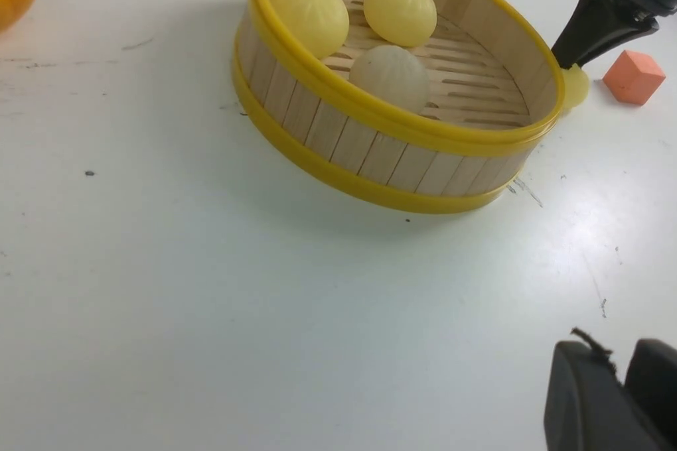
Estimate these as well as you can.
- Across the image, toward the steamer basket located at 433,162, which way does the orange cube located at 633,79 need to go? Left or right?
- Left.
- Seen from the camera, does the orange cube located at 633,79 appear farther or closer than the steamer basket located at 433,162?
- Farther.
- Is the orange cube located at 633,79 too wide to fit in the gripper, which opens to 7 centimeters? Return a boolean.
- False
